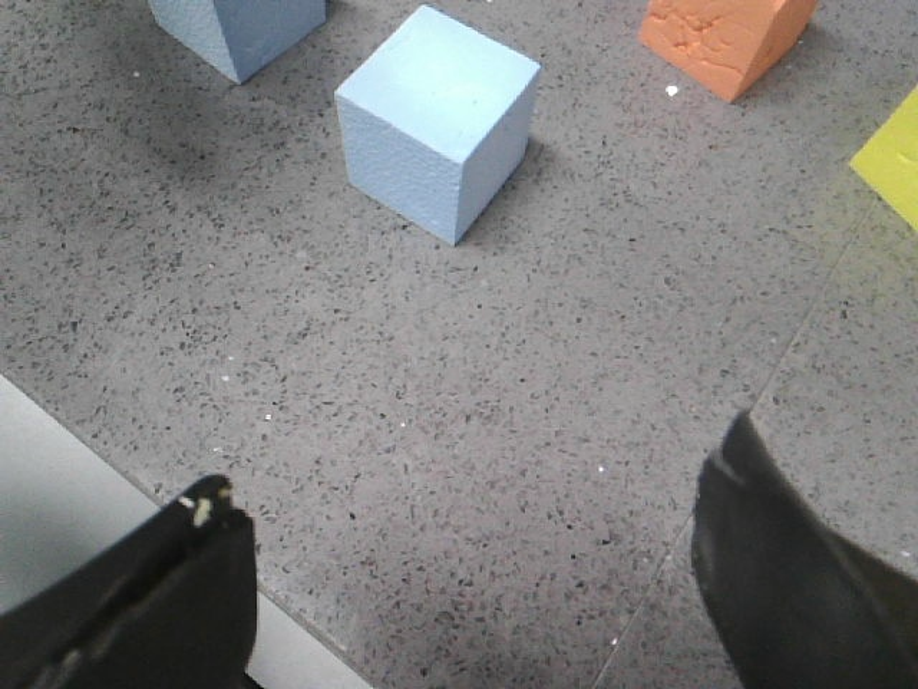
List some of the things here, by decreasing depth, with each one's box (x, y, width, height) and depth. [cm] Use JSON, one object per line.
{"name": "orange block", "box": [640, 0, 178, 102], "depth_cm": 33.5}
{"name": "yellow block", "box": [851, 88, 67, 143], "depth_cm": 32.4}
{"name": "light blue cube", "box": [336, 6, 205, 239], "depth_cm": 26.6}

